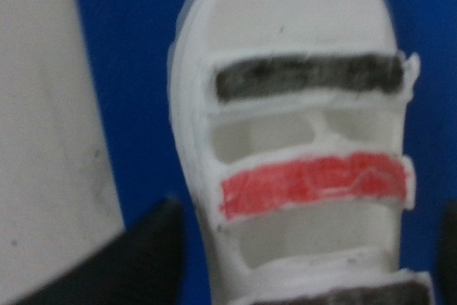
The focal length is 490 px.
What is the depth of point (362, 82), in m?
0.110
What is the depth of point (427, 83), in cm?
14.6
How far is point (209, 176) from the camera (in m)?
0.107
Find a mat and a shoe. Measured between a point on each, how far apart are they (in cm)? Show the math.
Mat: pixel (122, 45), depth: about 12.9 cm
Shoe: pixel (294, 24), depth: about 11.8 cm
Gap in the image plane: about 4.5 cm
Depth gap = 12.9 - 11.8 = 1.1 cm
Distance = sqrt(gap in the image plane^2 + depth gap^2) = sqrt(4.5^2 + 1.1^2) = 4.6 cm
